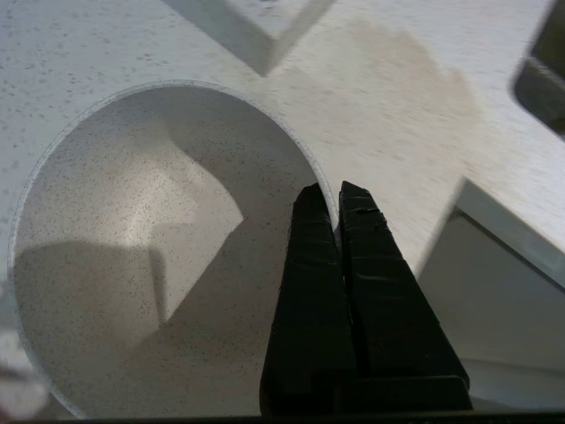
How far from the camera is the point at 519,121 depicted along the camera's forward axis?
34.1 centimetres

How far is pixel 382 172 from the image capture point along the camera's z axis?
0.292 metres

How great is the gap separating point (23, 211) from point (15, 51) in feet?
0.547

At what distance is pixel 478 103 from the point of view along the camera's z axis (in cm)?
33.7

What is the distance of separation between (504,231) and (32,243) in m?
0.346

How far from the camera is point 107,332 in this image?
0.520 feet

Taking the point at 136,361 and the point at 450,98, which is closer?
the point at 136,361

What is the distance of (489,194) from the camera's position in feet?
1.016

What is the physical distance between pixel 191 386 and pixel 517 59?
0.409m

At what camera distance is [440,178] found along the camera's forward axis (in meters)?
0.303

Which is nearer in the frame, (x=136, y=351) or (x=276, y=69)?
(x=136, y=351)

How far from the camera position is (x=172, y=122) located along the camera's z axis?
0.163 meters

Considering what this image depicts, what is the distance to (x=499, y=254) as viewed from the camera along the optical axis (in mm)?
360

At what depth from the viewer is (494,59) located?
0.359 meters

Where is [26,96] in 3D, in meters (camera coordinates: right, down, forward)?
(-0.162, -0.073, 0.248)

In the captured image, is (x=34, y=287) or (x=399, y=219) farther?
(x=399, y=219)

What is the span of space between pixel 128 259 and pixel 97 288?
19 millimetres

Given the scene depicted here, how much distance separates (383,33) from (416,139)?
10.6cm

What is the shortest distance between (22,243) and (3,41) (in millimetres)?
183

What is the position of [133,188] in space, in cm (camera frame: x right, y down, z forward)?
(-6.9, -1.1, 17.9)

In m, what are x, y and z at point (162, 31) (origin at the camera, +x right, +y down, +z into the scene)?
(-0.087, -0.131, 0.281)
